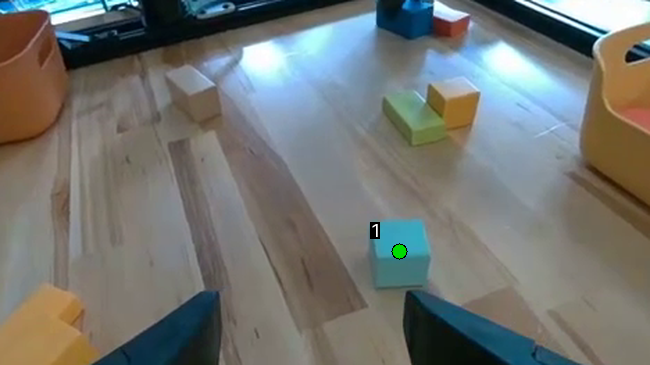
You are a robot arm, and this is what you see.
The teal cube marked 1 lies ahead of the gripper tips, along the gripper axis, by 134 mm.
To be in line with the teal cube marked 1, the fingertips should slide 58 mm to the right.
